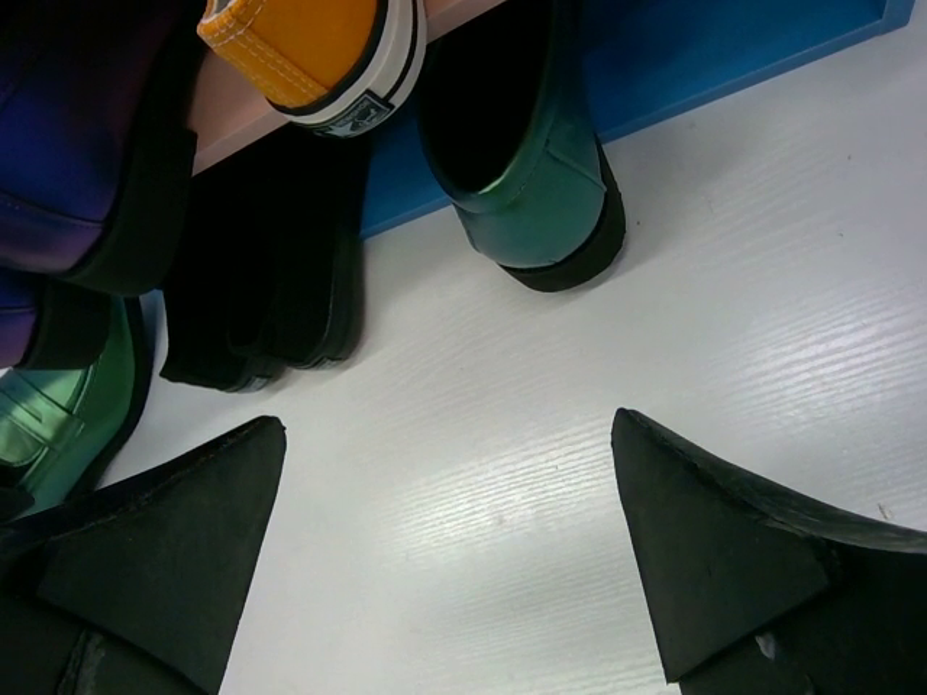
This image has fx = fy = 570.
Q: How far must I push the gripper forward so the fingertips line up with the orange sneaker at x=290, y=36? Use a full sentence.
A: Counting only the direction the gripper points, the orange sneaker at x=290, y=36 is ahead of the jaw tips by 0.112m.
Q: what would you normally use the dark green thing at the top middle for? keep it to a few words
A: wearing on your foot
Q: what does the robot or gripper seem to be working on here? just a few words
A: sorting or tidying shoes
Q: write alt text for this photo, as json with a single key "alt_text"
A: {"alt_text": "a gripper's two dark fingers over a pale surface, with colourful shoes and boots along the top and left"}
